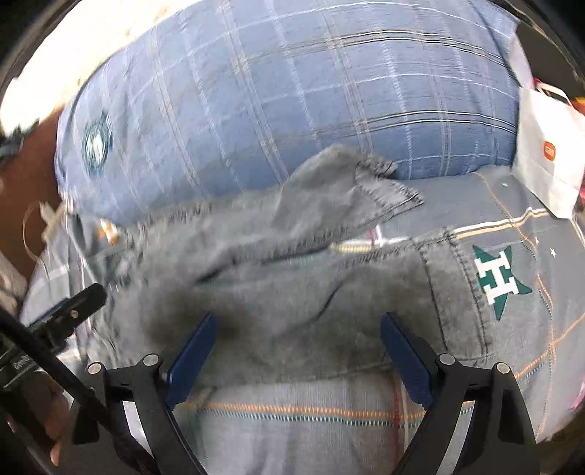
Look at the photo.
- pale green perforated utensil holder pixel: not visible
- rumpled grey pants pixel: column 278, row 285
